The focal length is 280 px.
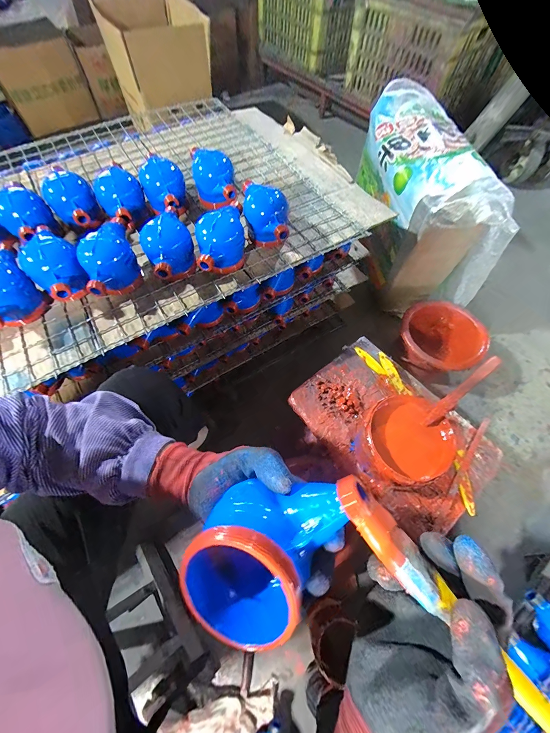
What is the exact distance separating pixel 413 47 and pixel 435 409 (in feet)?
5.533

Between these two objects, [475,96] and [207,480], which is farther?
[475,96]

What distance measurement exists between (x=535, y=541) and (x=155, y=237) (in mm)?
1040

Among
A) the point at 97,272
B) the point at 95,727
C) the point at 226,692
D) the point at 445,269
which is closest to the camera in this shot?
the point at 95,727

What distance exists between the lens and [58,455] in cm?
26.5

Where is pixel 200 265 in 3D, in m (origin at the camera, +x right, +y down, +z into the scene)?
(-0.123, -0.166, 0.463)

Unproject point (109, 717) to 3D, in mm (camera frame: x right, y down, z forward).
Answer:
(-125, 266, 213)

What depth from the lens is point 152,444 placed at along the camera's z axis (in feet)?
0.914

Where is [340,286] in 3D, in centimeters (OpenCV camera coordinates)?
(18.6, -22.6, 79.4)

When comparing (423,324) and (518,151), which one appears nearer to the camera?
(423,324)

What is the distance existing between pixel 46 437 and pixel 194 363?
393 mm

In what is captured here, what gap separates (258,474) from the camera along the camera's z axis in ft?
0.683

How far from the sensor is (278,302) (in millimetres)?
640

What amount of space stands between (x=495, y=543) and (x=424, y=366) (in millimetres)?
436

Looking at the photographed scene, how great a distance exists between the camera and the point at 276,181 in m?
0.690

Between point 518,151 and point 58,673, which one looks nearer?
point 58,673

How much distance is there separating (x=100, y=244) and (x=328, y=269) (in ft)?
1.565

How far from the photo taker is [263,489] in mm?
214

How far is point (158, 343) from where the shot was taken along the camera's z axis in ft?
1.828

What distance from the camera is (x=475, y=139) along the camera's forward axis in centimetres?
125.2

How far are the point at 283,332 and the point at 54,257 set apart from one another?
55.1cm

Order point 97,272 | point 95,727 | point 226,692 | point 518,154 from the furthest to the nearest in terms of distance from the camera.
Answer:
point 518,154 > point 226,692 > point 97,272 > point 95,727

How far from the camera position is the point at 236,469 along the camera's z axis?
0.755 ft
